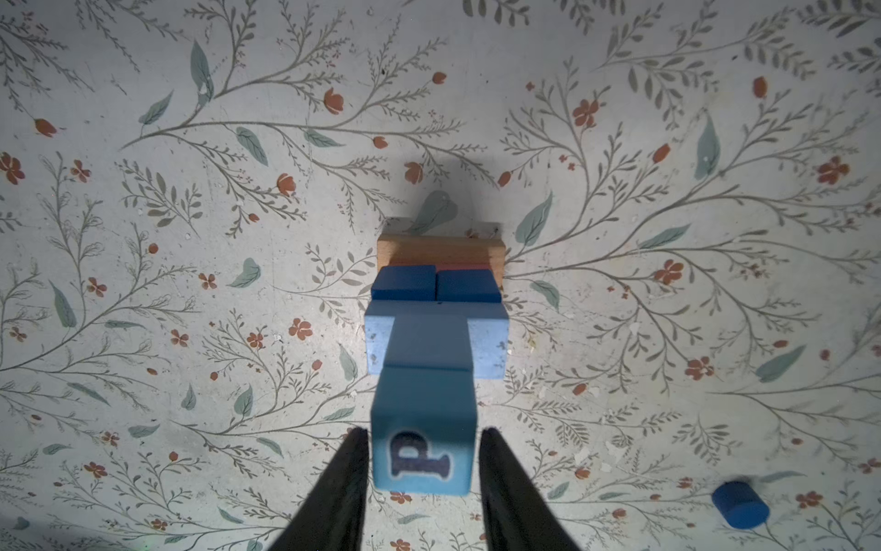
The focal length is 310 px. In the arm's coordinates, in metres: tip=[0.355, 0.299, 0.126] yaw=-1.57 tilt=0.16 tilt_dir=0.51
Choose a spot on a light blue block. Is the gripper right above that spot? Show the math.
Light blue block: pixel (423, 414)
Going straight down, the gripper lands at: (421, 445)
Gap right in the image ~ 0.001 m
Gap up in the image ~ 0.017 m
Image right, in the arm's axes = (cos(yaw), sin(yaw)) = (cos(-1.57), sin(-1.57)) = (0.001, -1.000)
Image up, in the arm's axes = (-sin(yaw), cos(yaw)) = (1.000, 0.001)
Move = gap right * image right + gap up * image up = 0.001 * (0.001, -1.000) + 0.017 * (1.000, 0.001) = (0.017, -0.001) m
New position = tip + move = (0.355, 0.299) + (0.017, -0.001) = (0.372, 0.298) m
Distance to move = sqrt(0.017**2 + (-0.001)**2) = 0.017 m
Lined up (within 0.02 m)? 0.017 < 0.02, so yes
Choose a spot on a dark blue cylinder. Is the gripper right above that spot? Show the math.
Dark blue cylinder: pixel (738, 502)
Going straight down, the gripper lands at: (421, 445)
Gap right in the image ~ 0.234 m
Gap up in the image ~ -0.157 m
Image right, in the arm's axes = (cos(yaw), sin(yaw)) = (cos(-1.57), sin(-1.57)) = (0.001, -1.000)
Image up, in the arm's axes = (-sin(yaw), cos(yaw)) = (1.000, 0.001)
Move = gap right * image right + gap up * image up = 0.234 * (0.001, -1.000) + (-0.157) * (1.000, 0.001) = (-0.157, -0.234) m
New position = tip + move = (0.355, 0.299) + (-0.157, -0.234) = (0.198, 0.065) m
Distance to move = sqrt((-0.157)**2 + (-0.234)**2) = 0.282 m
Lined up (within 0.02 m)? 0.282 >= 0.02, so no
